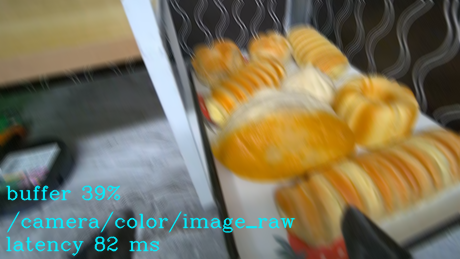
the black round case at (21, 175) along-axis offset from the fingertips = 10cm
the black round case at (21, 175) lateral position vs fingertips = left: 22cm
